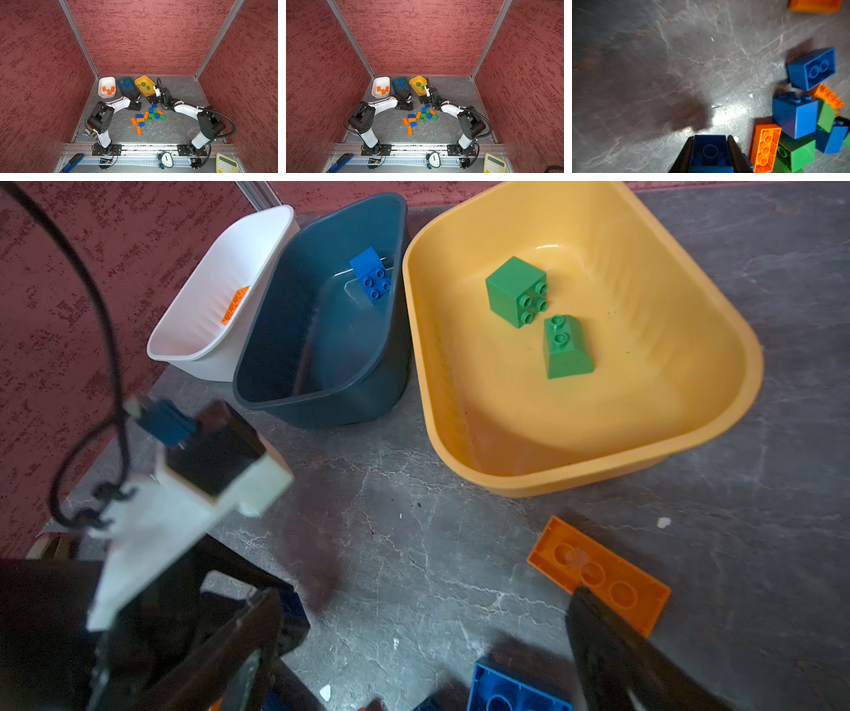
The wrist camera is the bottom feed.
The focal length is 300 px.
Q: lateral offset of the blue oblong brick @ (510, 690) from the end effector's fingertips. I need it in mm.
Maybe 49 millimeters to the right.

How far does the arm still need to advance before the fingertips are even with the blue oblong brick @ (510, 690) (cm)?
2.1 centimeters.

